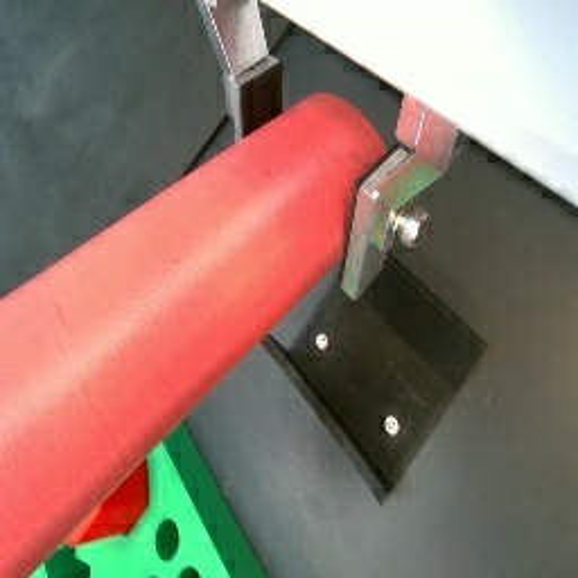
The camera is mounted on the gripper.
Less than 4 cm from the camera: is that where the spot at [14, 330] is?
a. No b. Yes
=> a
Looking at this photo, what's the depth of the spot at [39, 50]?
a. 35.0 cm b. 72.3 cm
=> a
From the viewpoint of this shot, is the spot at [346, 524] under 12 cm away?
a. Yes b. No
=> b
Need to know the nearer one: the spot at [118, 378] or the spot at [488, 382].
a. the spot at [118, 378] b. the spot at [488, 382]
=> a
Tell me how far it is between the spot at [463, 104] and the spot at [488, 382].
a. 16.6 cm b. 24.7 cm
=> b
